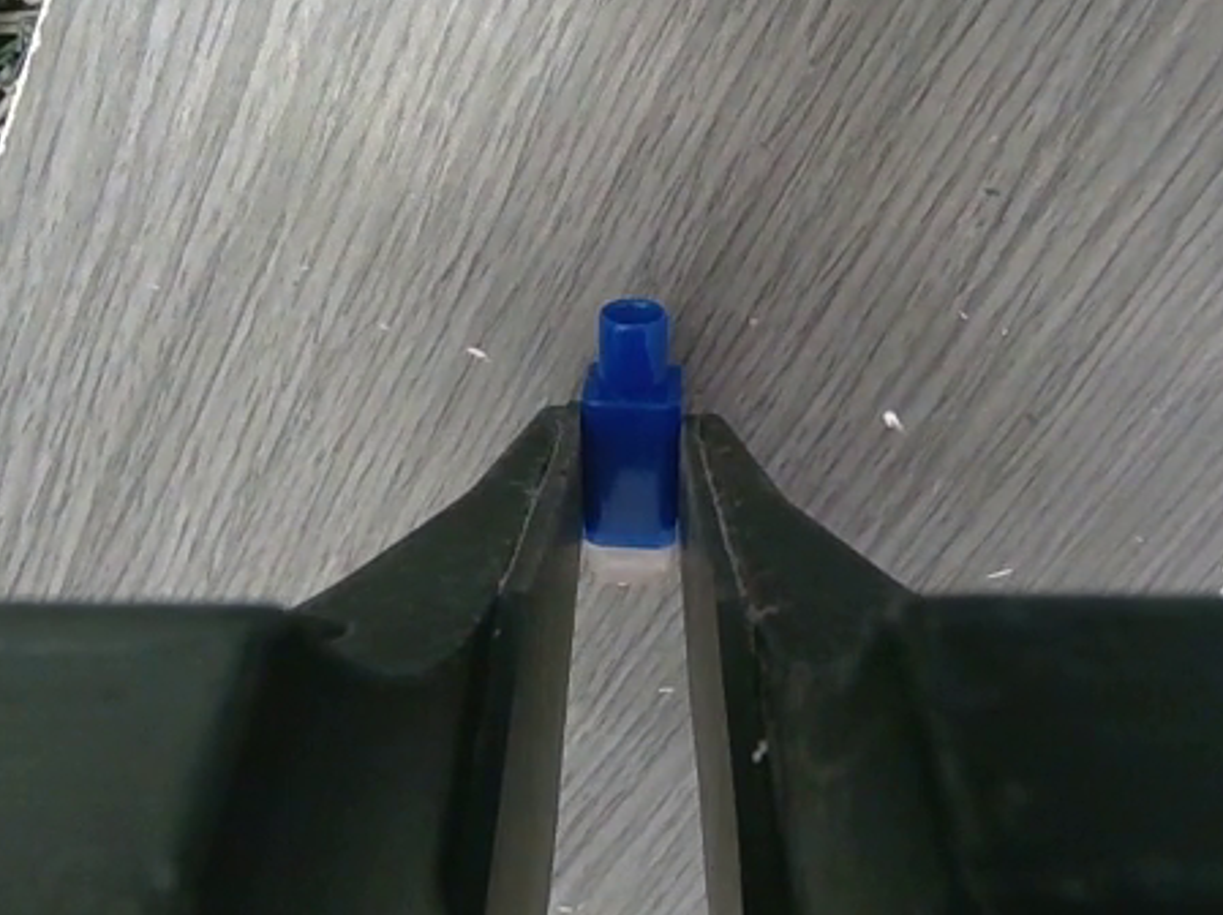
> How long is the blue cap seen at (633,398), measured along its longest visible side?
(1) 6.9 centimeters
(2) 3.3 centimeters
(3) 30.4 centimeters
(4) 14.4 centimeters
2
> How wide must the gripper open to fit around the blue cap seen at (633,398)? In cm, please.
1.2 centimeters.
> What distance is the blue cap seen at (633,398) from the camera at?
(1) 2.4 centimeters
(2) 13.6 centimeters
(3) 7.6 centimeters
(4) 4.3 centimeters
2
